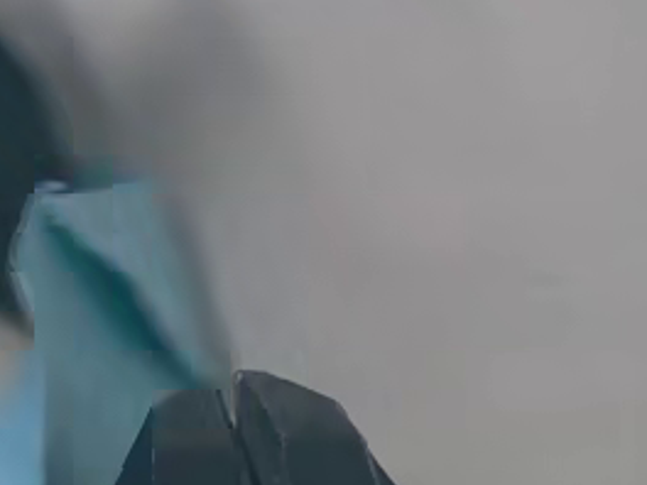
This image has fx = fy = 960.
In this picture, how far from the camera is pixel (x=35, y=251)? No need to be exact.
122 mm
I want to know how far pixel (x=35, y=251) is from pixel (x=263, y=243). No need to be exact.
45 mm
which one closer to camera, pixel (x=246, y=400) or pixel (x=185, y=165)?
Pixel (x=246, y=400)
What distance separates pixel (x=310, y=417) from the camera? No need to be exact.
79 mm
